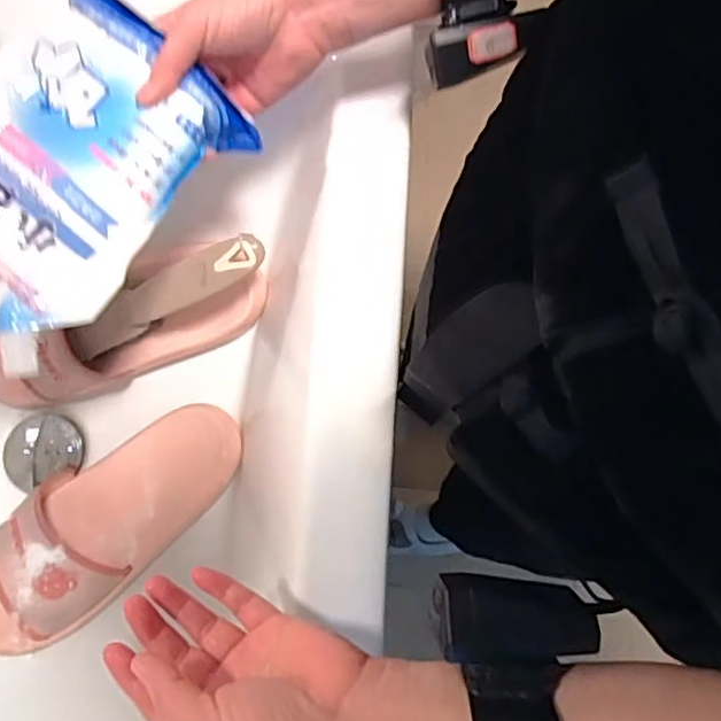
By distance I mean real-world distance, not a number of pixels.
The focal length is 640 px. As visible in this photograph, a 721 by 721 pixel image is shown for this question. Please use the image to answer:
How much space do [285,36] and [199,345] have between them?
0.274 metres

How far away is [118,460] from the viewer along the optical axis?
537mm

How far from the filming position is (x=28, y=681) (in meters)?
0.496

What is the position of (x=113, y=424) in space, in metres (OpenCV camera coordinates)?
(-0.227, 0.057, 0.579)

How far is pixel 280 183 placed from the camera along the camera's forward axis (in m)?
0.497

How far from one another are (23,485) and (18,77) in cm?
36.1

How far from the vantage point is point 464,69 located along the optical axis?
0.374m

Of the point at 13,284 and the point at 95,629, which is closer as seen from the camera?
the point at 13,284

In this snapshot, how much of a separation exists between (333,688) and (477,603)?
0.077 metres

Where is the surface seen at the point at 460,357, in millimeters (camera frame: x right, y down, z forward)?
(44, -2, 285)

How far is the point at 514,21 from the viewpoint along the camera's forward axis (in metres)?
0.358

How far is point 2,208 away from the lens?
34.9cm

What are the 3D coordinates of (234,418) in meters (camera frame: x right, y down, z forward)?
(-0.111, 0.050, 0.563)

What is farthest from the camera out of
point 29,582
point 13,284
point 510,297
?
point 29,582

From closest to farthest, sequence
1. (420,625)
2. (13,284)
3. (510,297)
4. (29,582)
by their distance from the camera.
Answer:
(510,297) → (13,284) → (29,582) → (420,625)

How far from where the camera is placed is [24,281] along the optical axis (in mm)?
358

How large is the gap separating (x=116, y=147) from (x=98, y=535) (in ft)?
1.055

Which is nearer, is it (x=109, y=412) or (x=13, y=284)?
(x=13, y=284)

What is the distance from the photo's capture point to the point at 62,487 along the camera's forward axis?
0.530 metres

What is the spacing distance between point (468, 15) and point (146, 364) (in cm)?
36.9

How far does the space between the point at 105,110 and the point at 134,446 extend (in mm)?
285

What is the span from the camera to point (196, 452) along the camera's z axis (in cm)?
54.3

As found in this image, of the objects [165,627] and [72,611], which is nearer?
[165,627]
